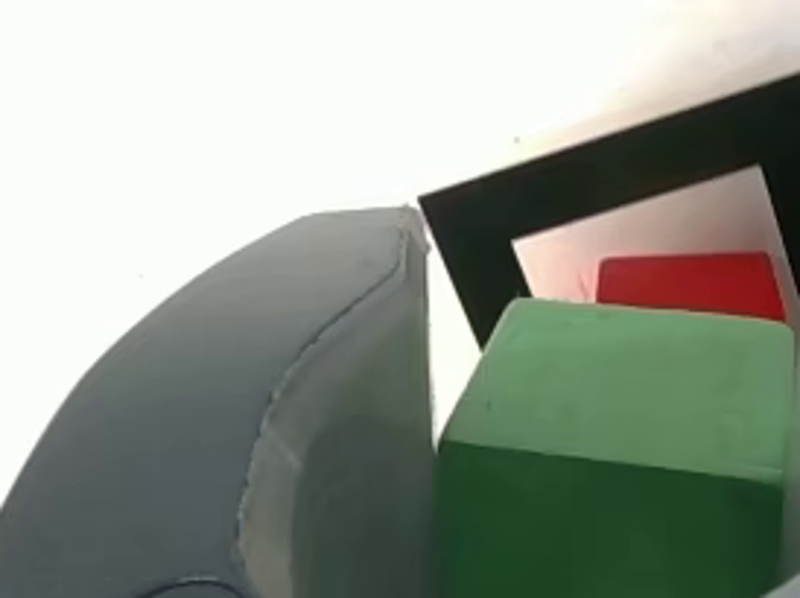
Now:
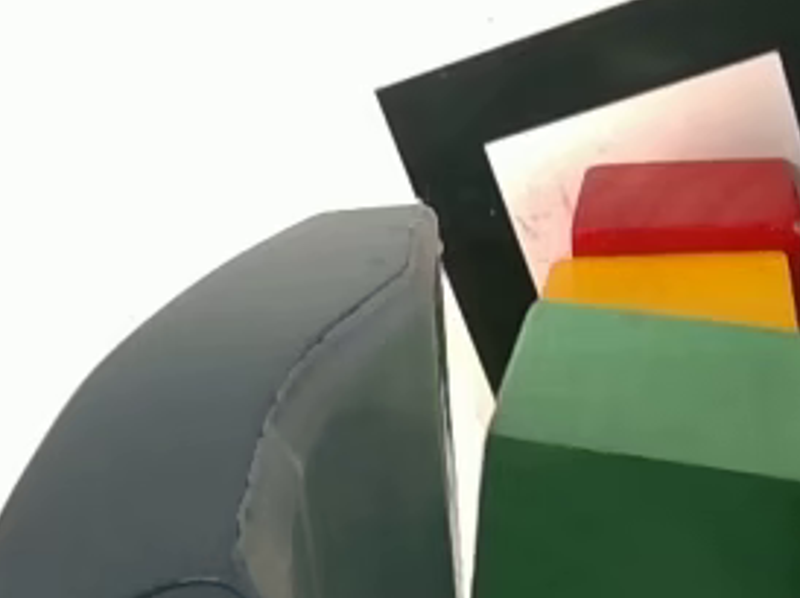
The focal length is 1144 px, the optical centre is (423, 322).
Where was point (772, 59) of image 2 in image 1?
[755, 172]
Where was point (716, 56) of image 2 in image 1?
[708, 170]
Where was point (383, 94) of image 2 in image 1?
[424, 200]
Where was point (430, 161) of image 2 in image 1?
[464, 254]
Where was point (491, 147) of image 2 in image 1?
[518, 243]
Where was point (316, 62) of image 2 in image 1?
[365, 174]
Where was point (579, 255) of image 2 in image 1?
hidden
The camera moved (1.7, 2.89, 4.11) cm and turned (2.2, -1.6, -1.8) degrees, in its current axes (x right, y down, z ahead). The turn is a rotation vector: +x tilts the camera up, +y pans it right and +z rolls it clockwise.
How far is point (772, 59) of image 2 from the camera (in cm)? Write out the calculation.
Match in image 1: (755, 172)
Lens distortion: small
Corrected for the turn = (755, 172) rotated by (-2.2, 1.6, 1.8) degrees = (792, 226)
Parallax in y = 226 - 59 = 167 px
Pixels from centre = 226 - 322 = -96 px
Depth = (focal length · move down - pixels from centre · move ahead) / parallax = (1144 · 2.89 - (-96) · 4.11) / 167 = (3306.16 - (-394.56)) / 167 = 3700.72 / 167 = 22.2 cm
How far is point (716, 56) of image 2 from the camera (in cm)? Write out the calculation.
Match in image 1: (708, 170)
Lens distortion: small
Corrected for the turn = (708, 170) rotated by (-2.2, 1.6, 1.8) degrees = (745, 223)
Parallax in y = 223 - 56 = 167 px
Pixels from centre = 223 - 322 = -99 px
Depth = (focal length · move down - pixels from centre · move ahead) / parallax = (1144 · 2.89 - (-99) · 4.11) / 167 = (3306.16 - (-406.89)) / 167 = 3713.05 / 167 = 22.2 cm
